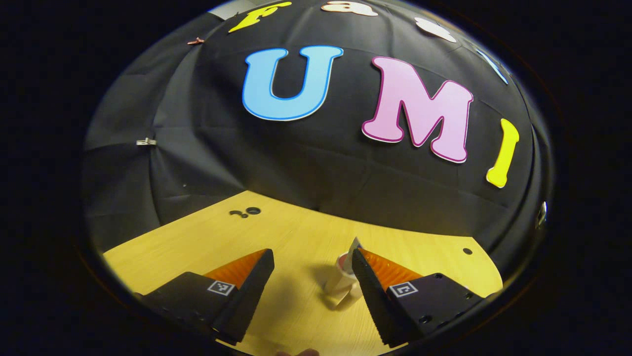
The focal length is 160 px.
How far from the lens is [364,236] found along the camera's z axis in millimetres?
450

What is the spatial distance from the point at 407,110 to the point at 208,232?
2.096 feet

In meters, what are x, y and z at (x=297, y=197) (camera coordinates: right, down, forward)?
(-0.064, 0.061, 0.563)

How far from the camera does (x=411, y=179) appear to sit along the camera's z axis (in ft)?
1.332

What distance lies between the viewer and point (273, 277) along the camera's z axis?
0.252 m

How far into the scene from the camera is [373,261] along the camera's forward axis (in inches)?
4.48

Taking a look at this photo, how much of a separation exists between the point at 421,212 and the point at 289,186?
1.550ft

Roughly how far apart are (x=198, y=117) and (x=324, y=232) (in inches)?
28.35

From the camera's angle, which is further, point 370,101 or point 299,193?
point 299,193

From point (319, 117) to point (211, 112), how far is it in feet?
1.496

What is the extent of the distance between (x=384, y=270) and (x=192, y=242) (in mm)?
404

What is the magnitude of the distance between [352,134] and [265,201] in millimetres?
403

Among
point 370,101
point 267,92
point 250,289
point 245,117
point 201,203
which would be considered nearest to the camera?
point 250,289

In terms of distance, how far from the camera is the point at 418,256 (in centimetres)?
35.1

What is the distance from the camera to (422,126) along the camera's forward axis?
0.328m

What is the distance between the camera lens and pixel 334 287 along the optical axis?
207mm

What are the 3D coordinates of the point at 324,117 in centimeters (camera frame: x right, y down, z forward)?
(2.5, -20.3, 40.1)

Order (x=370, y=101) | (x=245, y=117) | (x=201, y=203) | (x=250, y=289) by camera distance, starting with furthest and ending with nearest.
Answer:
(x=201, y=203) → (x=245, y=117) → (x=370, y=101) → (x=250, y=289)

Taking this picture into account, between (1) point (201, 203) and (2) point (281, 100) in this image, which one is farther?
(1) point (201, 203)

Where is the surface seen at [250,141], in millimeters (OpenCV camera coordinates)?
(-227, -162, 503)

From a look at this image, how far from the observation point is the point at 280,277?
258mm

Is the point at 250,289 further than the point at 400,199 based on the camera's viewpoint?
No

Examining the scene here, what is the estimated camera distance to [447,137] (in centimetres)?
30.9
